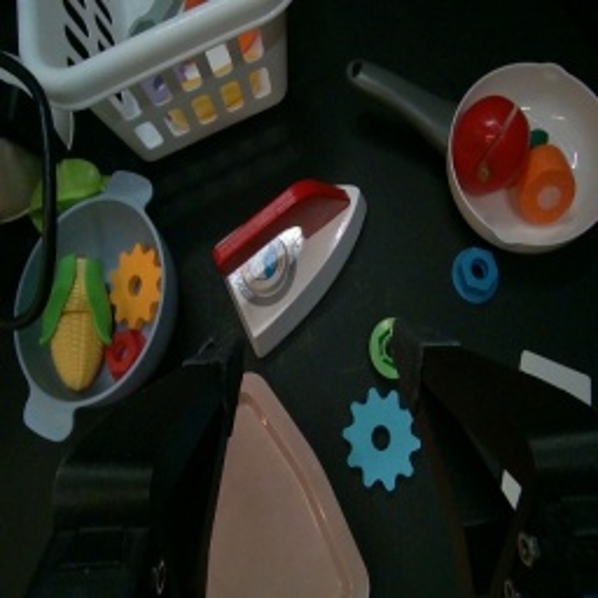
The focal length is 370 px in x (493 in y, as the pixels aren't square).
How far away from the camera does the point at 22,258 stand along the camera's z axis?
0.330 metres

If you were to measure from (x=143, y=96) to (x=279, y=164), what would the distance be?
0.367ft

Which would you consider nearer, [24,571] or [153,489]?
[153,489]

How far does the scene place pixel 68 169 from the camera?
11.52 inches

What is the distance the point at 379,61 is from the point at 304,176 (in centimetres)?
10.9

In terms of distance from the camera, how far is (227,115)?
31.2 cm

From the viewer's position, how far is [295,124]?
1.071 feet

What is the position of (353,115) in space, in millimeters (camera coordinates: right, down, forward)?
(46, -120, 321)

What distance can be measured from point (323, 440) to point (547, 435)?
19.9 centimetres

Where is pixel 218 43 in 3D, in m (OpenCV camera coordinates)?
(-0.053, -0.122, 0.234)

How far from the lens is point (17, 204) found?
319 millimetres

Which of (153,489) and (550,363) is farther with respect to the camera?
(550,363)

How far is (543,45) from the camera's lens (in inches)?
12.34

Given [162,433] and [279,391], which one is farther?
[279,391]

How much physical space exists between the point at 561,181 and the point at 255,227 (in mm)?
210

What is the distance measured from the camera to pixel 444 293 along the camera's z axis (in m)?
0.273

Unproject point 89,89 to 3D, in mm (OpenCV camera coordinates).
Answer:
(-133, -98, 228)

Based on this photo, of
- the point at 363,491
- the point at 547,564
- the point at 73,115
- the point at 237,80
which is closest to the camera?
the point at 547,564

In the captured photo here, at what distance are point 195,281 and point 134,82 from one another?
11.8 cm

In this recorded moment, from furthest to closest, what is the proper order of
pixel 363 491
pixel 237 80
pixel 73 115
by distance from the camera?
pixel 73 115 → pixel 237 80 → pixel 363 491

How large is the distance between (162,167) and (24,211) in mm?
125

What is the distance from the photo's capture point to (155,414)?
3.37 inches

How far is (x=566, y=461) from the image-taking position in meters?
0.071
